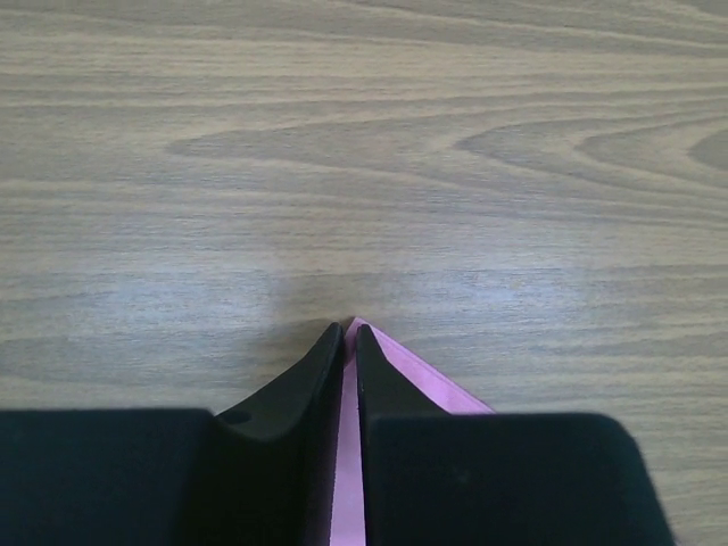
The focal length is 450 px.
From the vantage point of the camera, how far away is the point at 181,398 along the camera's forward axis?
0.148 m

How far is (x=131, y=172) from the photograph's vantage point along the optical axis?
0.477 feet

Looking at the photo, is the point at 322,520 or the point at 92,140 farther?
the point at 92,140

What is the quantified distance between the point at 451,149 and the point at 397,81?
3.0 centimetres

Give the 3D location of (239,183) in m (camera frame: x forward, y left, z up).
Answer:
(0.149, 0.043, 0.032)

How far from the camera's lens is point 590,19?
0.529 ft

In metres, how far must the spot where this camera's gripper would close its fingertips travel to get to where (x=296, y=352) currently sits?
0.019

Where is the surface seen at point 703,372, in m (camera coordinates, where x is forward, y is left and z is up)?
(0.168, -0.128, -0.036)

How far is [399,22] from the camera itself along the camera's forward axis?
15.4 centimetres

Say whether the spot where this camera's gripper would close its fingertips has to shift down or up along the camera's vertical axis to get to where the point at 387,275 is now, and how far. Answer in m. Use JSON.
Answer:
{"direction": "up", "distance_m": 0.020}

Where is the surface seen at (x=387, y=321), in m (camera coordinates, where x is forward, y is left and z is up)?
(0.155, -0.007, -0.015)

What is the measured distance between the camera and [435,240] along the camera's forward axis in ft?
0.512

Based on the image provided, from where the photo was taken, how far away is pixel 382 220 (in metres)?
0.154

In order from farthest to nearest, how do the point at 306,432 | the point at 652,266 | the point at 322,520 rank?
the point at 652,266
the point at 322,520
the point at 306,432

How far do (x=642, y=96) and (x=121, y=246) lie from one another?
193 mm

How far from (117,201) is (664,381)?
205mm

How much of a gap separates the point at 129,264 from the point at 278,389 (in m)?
0.086

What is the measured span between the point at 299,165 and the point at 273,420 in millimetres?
100

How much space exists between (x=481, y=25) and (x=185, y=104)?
0.349ft

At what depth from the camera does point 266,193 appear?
0.150m

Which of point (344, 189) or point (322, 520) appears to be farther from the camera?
point (344, 189)

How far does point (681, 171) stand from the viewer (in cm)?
16.6

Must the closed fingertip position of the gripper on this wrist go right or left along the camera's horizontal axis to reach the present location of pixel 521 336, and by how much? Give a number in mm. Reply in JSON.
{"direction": "right", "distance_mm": 62}

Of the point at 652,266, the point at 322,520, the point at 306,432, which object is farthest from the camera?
the point at 652,266

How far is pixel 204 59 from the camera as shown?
147 millimetres

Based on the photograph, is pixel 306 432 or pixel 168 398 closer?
pixel 306 432

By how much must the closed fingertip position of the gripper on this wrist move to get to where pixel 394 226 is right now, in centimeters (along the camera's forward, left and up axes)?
(0.6, -1.6, 3.7)
